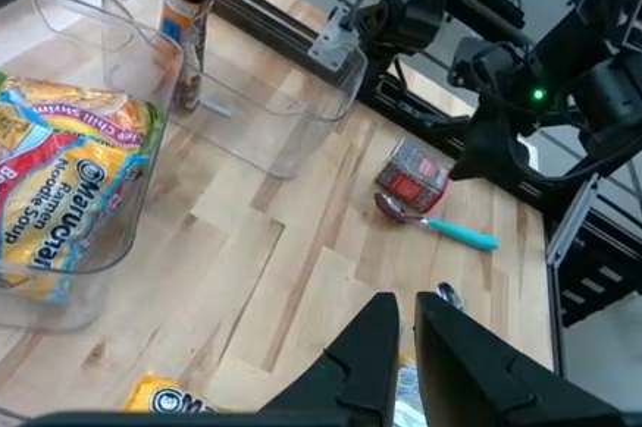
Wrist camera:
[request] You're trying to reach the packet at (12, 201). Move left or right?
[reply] Left
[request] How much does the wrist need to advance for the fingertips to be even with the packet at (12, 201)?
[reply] 20.9 centimetres
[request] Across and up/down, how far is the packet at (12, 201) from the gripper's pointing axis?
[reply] 24.9 centimetres left / 3.7 centimetres down
